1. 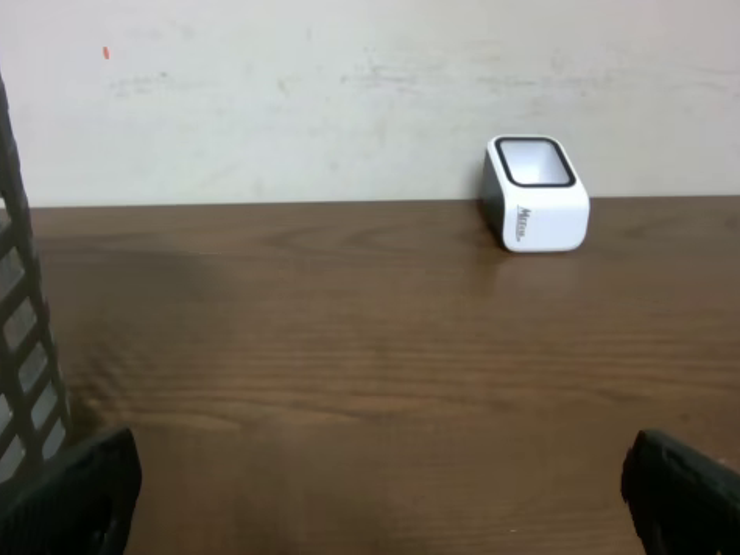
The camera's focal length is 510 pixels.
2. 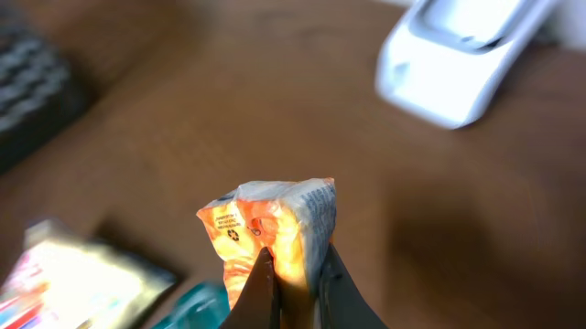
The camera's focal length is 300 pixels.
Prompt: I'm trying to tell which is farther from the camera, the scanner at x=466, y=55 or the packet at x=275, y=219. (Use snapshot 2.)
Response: scanner

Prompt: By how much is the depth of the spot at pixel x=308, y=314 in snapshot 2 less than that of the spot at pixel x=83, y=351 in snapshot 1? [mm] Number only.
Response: 297

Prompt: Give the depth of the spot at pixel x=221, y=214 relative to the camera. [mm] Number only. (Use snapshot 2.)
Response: 101

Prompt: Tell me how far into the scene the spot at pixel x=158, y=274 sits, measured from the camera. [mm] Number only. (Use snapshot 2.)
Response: 246

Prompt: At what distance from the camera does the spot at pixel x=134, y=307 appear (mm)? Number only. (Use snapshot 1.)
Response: 420

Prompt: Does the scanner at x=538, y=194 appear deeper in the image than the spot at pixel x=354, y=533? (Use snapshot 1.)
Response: Yes

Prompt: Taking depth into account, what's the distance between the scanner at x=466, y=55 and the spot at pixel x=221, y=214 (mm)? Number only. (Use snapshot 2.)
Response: 221

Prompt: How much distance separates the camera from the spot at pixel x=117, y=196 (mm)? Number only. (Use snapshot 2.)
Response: 308

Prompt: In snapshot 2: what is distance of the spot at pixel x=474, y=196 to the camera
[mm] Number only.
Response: 229

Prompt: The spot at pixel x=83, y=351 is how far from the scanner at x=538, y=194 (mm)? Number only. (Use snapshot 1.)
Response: 410

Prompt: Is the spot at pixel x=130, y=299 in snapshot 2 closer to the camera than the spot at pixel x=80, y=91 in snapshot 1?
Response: Yes

